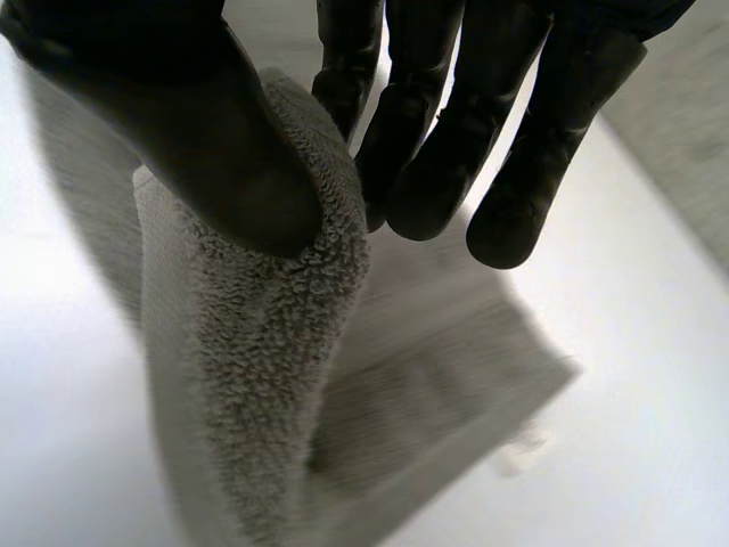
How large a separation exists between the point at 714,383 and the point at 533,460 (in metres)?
0.25

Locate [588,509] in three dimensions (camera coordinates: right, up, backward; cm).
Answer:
(17.0, -18.0, -33.3)

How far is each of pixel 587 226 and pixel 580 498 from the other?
27.4 centimetres

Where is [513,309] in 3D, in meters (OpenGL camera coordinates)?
(0.129, -0.034, -0.380)

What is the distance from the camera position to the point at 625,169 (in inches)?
22.94

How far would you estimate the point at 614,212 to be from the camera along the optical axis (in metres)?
0.52

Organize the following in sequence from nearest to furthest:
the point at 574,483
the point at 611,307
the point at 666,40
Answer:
the point at 574,483 → the point at 611,307 → the point at 666,40

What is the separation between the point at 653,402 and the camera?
0.40 m

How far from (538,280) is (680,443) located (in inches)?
7.38

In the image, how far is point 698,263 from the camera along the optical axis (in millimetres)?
540

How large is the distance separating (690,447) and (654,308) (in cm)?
13.7

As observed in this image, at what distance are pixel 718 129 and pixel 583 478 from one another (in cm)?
45.4

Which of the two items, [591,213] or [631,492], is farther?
[591,213]

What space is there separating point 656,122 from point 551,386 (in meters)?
0.42

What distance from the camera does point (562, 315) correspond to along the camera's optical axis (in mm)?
404

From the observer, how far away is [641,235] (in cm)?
51.9

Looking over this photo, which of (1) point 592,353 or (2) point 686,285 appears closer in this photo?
(1) point 592,353

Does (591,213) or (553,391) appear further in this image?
(591,213)

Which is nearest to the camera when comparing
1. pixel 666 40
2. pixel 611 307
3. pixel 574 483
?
pixel 574 483

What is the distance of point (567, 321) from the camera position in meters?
0.40

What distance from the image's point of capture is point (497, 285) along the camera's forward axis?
38.2 cm

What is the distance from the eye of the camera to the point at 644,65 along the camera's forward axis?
0.58 metres

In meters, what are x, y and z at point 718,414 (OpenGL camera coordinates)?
(0.344, -0.139, -0.427)
